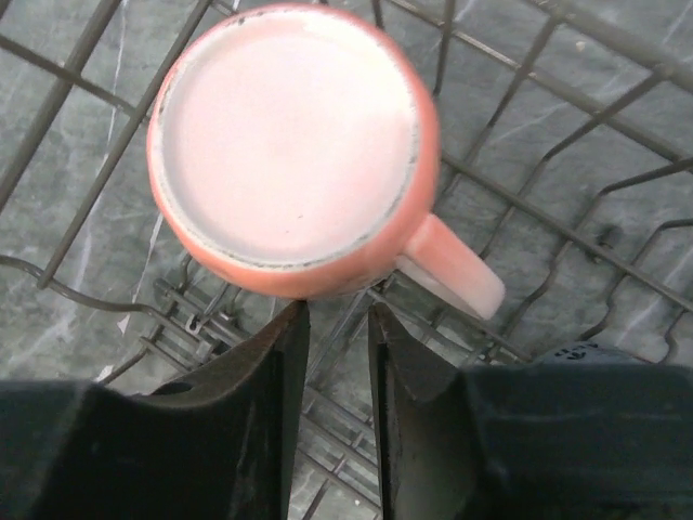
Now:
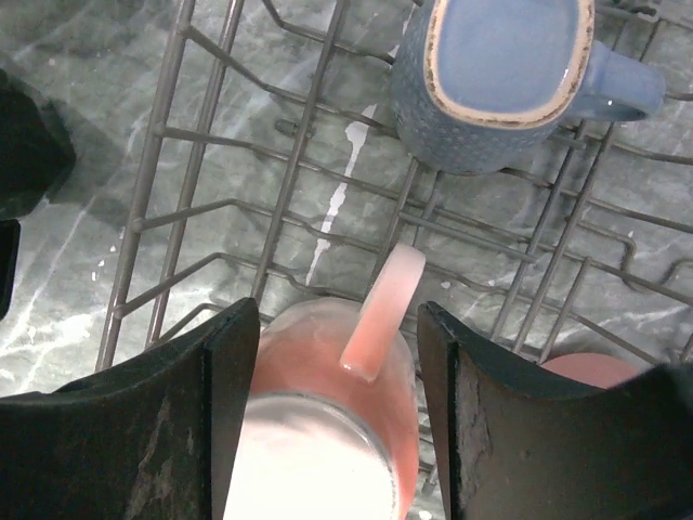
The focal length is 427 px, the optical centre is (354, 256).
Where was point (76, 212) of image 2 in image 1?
out of view
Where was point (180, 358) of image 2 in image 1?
on the gripper
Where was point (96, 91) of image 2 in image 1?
out of view
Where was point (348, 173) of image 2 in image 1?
hidden
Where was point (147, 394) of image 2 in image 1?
on the gripper
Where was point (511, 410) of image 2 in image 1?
on the gripper
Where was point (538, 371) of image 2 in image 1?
on the gripper
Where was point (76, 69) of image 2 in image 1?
out of view
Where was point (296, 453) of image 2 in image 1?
out of view
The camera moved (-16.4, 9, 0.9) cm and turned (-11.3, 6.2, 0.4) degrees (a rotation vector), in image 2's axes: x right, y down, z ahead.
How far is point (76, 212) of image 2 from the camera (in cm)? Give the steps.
Match in image 1: out of view, so can't triangulate
Depth ≈ 22.4 cm
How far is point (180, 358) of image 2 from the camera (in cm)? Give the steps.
Match in image 1: it moves with the camera, so can't triangulate
Depth ≈ 8.8 cm
